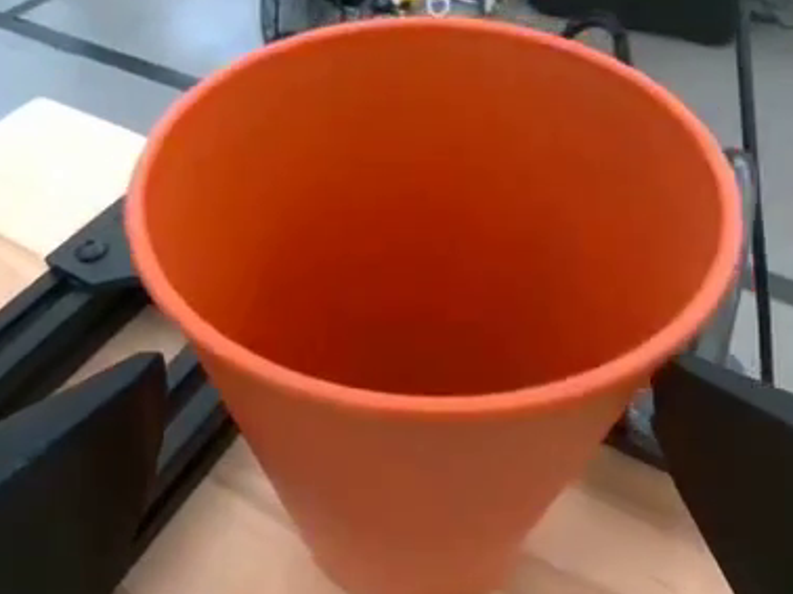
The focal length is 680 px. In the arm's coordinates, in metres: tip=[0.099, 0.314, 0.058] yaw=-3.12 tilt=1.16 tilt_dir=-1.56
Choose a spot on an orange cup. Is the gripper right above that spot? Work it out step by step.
Orange cup: pixel (439, 305)
Where the gripper would land: (393, 570)
Offset right in the image ≈ 0.010 m
Offset up in the image ≈ 0.039 m
Image right, in the arm's axes = (cos(yaw), sin(yaw)) = (cos(-3.12), sin(-3.12)) = (-1.000, -0.022)
Image up, in the arm's axes = (-sin(yaw), cos(yaw)) = (0.022, -1.000)
Move = offset right × image right + offset up × image up = 0.010 × (-1.000, -0.022) + 0.039 × (0.022, -1.000) = (-0.009, -0.039) m
Target = tip + move = (0.099, 0.314) + (-0.009, -0.039) = (0.090, 0.275) m
Distance to move = √((-0.009)² + (-0.039)²) = 0.040 m
Lined up (within 0.02 m)? 0.040 ≥ 0.02, so no
